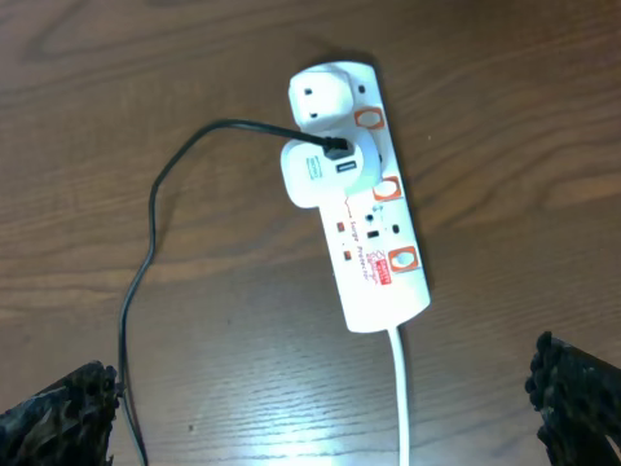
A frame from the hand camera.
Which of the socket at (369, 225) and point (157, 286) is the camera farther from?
Point (157, 286)
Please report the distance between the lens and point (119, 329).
37.8 cm
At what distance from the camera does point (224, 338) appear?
36.2 cm
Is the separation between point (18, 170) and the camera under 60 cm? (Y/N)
Y
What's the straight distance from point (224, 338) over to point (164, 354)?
5.8 cm
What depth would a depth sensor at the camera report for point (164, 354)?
37.1 cm
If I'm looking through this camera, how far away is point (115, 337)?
38.0 cm
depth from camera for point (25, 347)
39.7 cm
